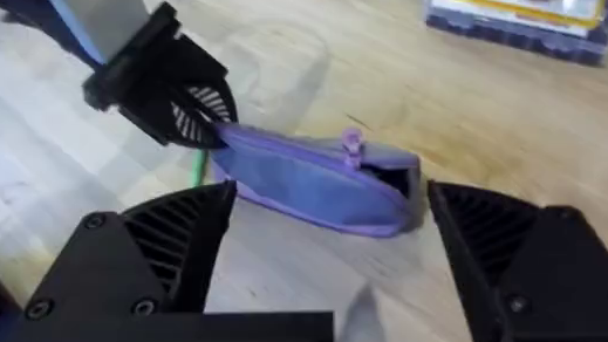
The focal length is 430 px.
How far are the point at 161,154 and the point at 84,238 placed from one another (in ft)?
1.350

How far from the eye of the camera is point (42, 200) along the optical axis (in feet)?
1.812

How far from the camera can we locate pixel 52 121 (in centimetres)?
60.3

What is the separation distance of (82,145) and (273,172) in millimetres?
313

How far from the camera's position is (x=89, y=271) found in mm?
125

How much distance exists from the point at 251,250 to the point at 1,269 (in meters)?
0.310

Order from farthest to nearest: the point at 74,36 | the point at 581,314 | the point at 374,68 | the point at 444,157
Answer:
the point at 374,68 → the point at 444,157 → the point at 74,36 → the point at 581,314

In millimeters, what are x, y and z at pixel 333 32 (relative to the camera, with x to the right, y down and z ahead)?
(37, -177, 537)

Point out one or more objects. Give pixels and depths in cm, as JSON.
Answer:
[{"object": "lilac bag", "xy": [313, 180], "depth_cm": 37.6}, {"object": "worktop", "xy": [558, 132], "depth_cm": 41.2}, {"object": "green pen", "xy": [198, 165], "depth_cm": 50.3}]

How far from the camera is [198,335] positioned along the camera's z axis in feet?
0.326

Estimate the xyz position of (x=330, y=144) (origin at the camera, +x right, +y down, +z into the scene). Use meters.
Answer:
(0.024, -0.023, 0.372)

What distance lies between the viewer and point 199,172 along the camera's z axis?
499 millimetres

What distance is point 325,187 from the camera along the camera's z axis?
37.4 cm

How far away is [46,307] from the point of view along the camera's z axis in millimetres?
114

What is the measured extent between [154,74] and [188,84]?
3.2 centimetres

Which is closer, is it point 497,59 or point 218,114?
point 218,114

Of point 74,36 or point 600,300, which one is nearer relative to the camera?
point 600,300

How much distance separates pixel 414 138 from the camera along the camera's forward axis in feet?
1.479
